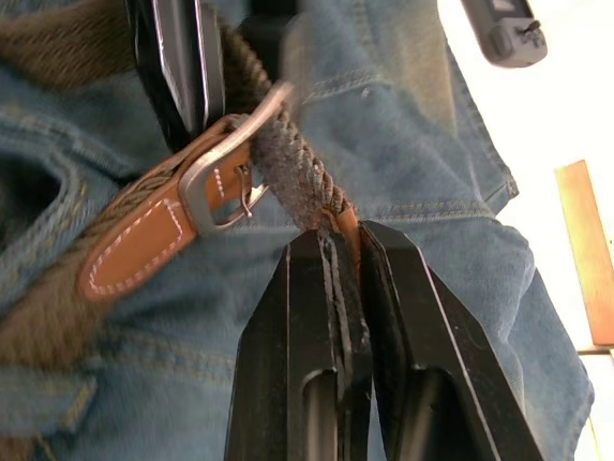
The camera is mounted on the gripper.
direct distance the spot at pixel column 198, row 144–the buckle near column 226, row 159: 0.7 cm.
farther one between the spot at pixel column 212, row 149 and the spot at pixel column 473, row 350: The spot at pixel column 212, row 149.
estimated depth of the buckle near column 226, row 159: 10.0 cm.
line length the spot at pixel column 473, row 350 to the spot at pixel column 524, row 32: 48.9 cm.
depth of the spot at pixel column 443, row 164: 26.3 cm.
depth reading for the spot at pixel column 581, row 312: 42.6 cm.
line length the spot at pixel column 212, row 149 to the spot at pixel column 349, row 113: 17.6 cm.
